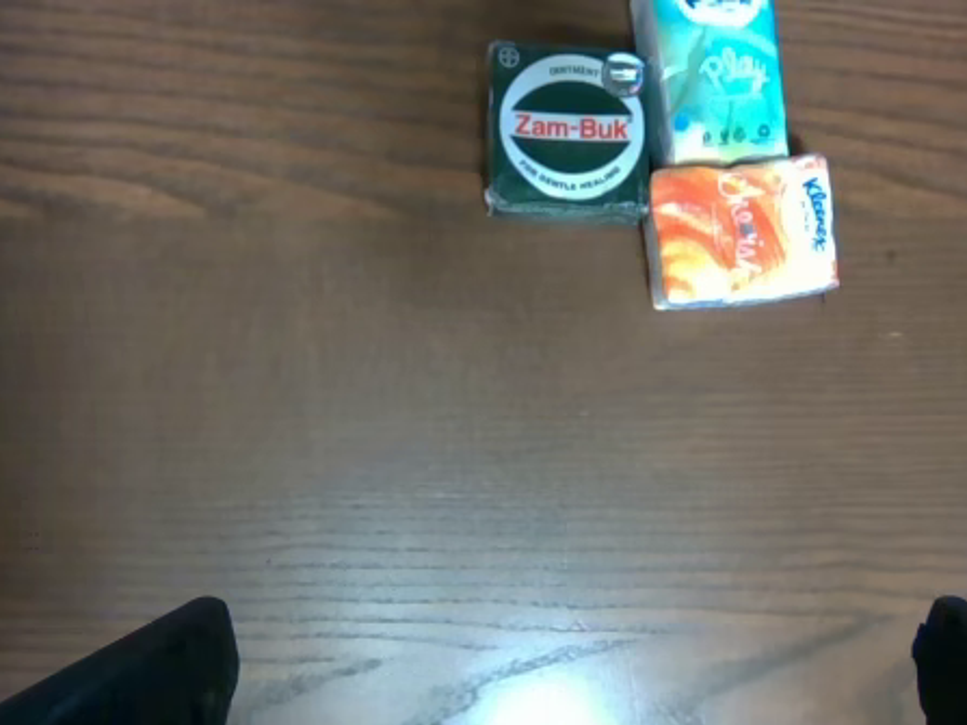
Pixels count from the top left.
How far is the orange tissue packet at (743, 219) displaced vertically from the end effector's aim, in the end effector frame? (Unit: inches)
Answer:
0.5 up
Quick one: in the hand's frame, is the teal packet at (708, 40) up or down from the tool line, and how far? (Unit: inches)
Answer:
3.0 up
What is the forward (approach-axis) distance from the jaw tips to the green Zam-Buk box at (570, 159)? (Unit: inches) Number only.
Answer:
8.3
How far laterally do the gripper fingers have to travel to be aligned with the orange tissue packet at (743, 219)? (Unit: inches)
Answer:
2.6 right
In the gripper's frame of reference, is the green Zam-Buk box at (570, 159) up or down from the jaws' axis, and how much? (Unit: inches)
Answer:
1.3 up
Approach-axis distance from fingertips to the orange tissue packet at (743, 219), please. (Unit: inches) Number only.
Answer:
8.0
